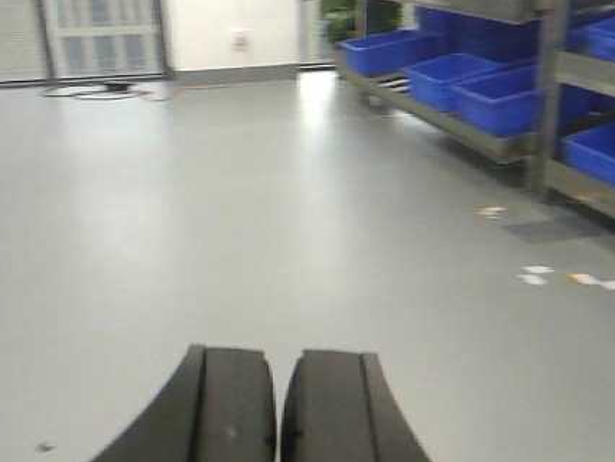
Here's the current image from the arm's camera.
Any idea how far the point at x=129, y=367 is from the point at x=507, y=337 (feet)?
About 3.2 ft
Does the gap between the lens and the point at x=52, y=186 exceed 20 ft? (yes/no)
No
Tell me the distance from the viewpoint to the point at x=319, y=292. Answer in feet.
About 7.0 ft
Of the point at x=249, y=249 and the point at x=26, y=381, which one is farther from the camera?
The point at x=249, y=249
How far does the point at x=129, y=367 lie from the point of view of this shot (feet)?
About 6.0 ft
